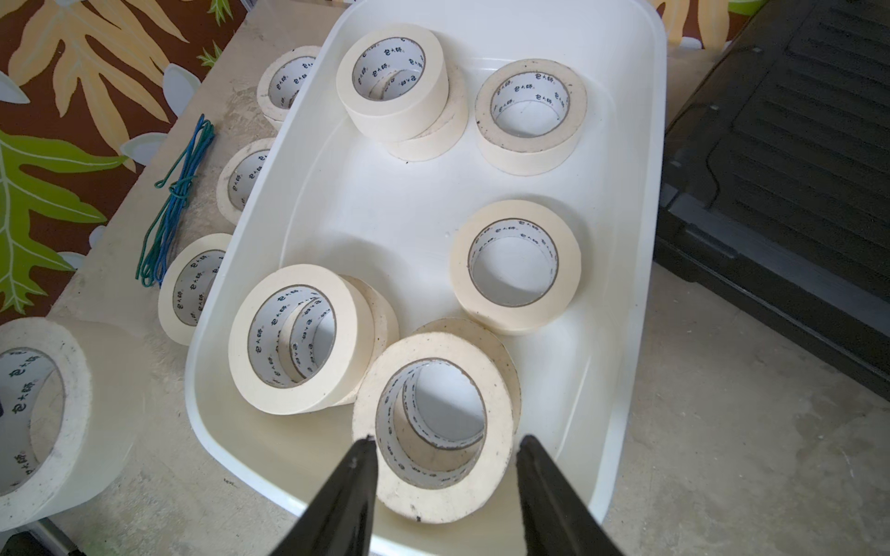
Prompt: Would at least one of these be false in the camera view: 'the art tape roll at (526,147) is left of the gripper', 'the gripper is right of the art tape roll'?
Response: yes

Prompt: Would nudging the art tape roll a little to the right in the camera's view make the gap between the art tape roll and the gripper larger or smaller?
Response: larger

